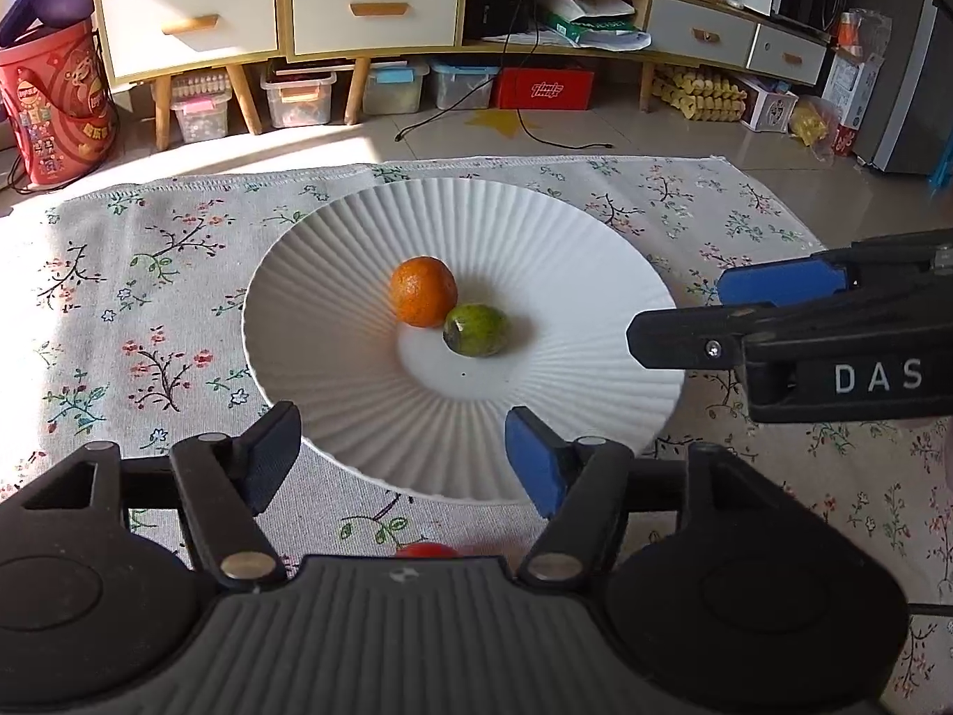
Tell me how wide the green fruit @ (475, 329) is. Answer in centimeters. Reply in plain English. In reality, the green fruit @ (475, 329) is 3 cm wide.
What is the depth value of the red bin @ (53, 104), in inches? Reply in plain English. The red bin @ (53, 104) lies at roughly 35 in from the camera.
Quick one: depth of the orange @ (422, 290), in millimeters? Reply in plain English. The estimated depth of the orange @ (422, 290) from the camera is 258 mm.
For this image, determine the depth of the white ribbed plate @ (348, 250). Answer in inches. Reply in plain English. The white ribbed plate @ (348, 250) is at a depth of 11 in.
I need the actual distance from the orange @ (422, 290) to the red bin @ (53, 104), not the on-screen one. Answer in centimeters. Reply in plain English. The orange @ (422, 290) and the red bin @ (53, 104) are 108 cm apart.
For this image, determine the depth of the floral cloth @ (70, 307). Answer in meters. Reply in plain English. The distance between the lens and the floral cloth @ (70, 307) is 0.28 m.
